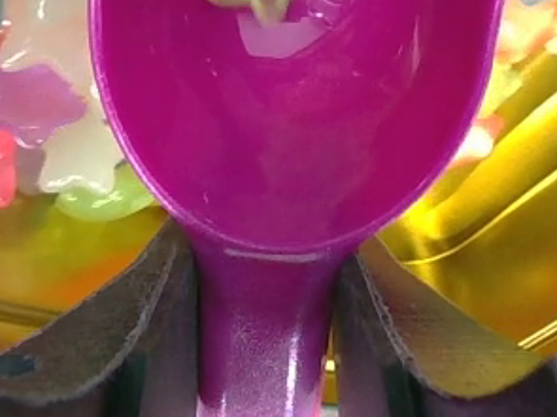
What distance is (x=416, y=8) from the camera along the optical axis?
0.355 ft

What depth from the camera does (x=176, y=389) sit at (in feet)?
0.299

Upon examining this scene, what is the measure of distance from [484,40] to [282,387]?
62mm

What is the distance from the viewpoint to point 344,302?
0.106 metres

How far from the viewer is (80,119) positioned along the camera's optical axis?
15.1cm

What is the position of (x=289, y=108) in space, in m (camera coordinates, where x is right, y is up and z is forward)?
(0.002, 0.015, 0.112)

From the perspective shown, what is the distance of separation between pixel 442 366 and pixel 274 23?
0.058 meters

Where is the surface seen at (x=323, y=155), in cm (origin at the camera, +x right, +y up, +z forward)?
(0.7, 0.8, 11.2)

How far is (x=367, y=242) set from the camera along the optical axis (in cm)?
12.0

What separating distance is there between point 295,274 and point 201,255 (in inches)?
0.59

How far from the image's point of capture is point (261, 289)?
11.3 centimetres

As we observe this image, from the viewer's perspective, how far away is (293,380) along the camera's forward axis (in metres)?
0.120

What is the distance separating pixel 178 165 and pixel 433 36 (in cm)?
4.2

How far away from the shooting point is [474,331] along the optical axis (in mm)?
88

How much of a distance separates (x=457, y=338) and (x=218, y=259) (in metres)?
0.041

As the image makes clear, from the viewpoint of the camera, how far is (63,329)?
89 millimetres

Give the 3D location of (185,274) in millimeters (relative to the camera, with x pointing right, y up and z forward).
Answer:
(-13, -9, 109)

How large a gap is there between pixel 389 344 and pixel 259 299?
35 mm
